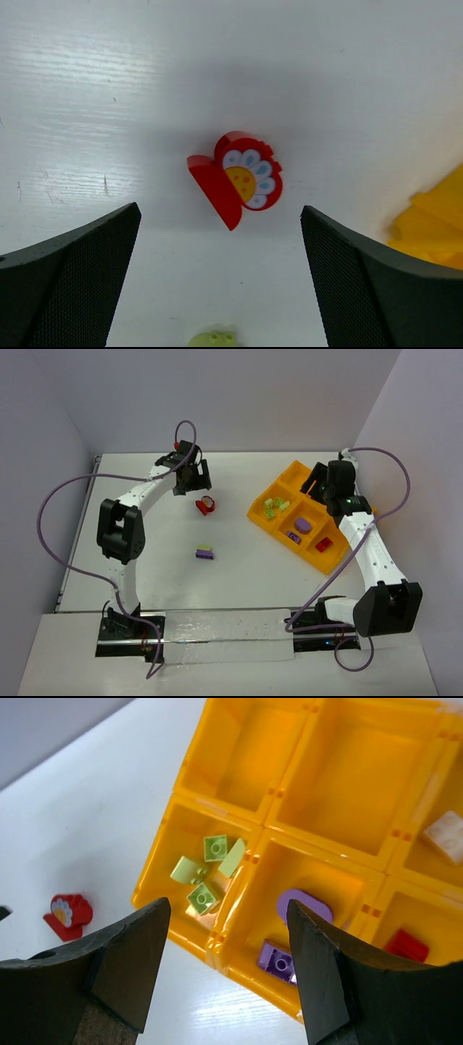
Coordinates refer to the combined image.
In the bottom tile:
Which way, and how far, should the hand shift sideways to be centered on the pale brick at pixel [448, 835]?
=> 21.0 cm right.
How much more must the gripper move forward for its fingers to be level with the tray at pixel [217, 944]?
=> 4.8 cm.
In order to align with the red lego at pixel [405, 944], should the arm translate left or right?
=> Right.
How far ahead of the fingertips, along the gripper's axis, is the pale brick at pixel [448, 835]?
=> 12.1 cm.
